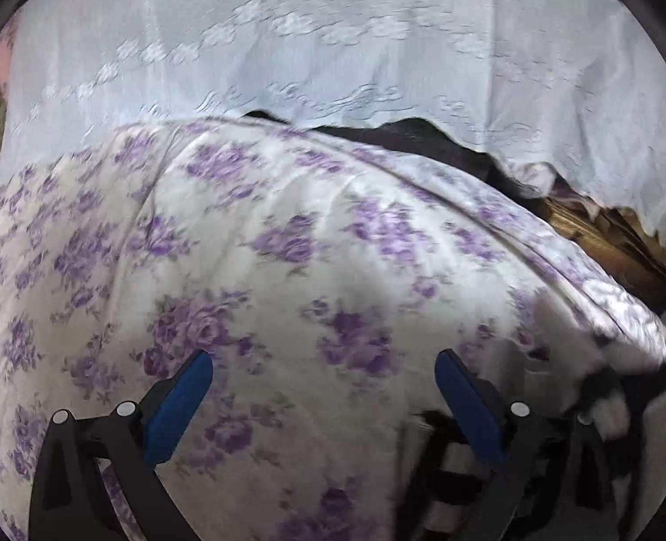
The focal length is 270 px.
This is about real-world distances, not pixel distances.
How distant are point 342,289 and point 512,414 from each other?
11.7 centimetres

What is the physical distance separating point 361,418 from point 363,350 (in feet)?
0.12

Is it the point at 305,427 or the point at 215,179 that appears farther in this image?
the point at 215,179

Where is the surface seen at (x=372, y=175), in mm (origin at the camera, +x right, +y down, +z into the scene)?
(38, -90, 247)

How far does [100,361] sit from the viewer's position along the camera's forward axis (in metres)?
0.10

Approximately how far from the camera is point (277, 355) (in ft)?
0.43

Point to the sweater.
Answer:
(450, 486)

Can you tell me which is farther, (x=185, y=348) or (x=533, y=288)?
(x=533, y=288)

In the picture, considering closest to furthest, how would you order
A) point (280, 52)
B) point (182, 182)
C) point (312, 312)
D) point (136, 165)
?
1. point (312, 312)
2. point (182, 182)
3. point (136, 165)
4. point (280, 52)

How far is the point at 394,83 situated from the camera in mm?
293

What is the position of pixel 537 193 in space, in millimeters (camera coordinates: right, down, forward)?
(338, -129, 342)

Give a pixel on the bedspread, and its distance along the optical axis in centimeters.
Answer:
[283, 252], 17.0 centimeters

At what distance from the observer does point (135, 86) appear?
26.9cm

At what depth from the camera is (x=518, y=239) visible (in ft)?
0.73

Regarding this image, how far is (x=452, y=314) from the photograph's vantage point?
0.592 feet

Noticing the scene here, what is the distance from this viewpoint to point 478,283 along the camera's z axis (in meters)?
0.20

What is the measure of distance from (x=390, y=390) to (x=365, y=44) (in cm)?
37.3

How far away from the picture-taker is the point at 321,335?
142mm

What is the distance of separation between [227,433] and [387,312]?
11.2 centimetres
